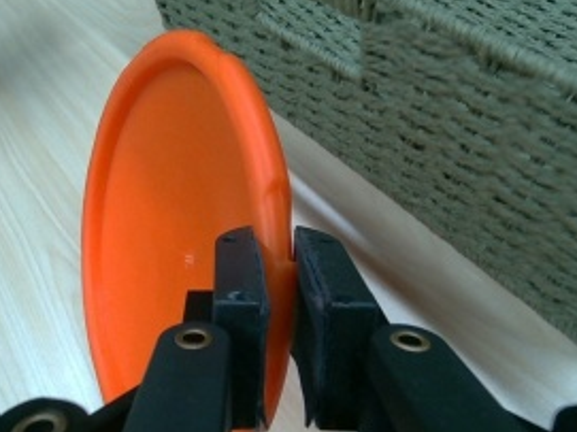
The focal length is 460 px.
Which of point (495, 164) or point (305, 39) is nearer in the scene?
point (495, 164)

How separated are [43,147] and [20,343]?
0.160 m

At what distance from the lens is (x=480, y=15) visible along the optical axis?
0.346 meters

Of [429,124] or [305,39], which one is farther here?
[305,39]

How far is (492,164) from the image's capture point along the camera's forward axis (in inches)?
7.82

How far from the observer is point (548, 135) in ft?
0.559

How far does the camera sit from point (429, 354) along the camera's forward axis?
0.221 ft

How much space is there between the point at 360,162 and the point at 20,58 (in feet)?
1.135

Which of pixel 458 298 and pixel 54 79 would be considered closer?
pixel 458 298

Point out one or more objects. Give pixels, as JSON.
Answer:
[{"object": "plate", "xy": [171, 207]}]

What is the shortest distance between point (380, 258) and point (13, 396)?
0.221 m

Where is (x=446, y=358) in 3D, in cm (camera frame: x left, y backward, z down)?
(-2.1, -6.7, 2.0)

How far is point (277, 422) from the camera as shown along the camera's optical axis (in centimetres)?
22.1

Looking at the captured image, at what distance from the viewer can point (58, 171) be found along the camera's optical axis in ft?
1.080

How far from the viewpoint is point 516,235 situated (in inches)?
8.38

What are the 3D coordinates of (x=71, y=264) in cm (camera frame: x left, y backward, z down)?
(14.1, -28.4, 3.2)

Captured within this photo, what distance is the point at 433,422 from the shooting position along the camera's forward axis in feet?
0.178

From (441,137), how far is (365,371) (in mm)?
159
